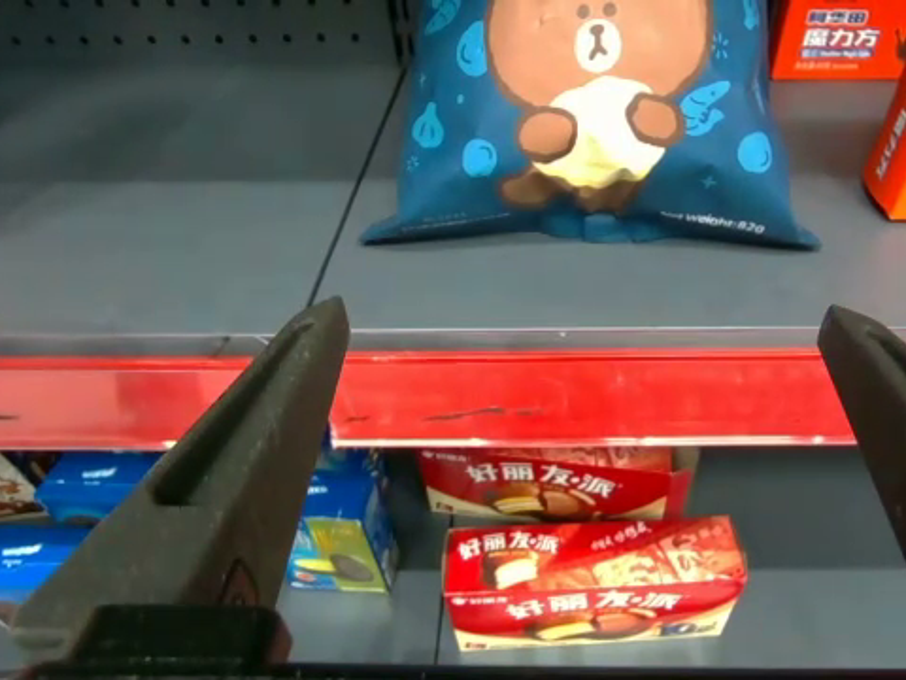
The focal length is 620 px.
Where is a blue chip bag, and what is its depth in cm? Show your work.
Position in the image: (595, 133)
Opposite edges: (408, 119), (772, 124)
Apparent span = √((772 - 408)² + (124 - 119)²) = 364 px
Real span ≈ 15.1 cm
Distance from the camera = focal length × real span / apparent span = 620 × 15.1 / 364 = 25.7 cm
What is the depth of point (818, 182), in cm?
32.5
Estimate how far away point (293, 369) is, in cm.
9.9
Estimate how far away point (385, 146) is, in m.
0.36
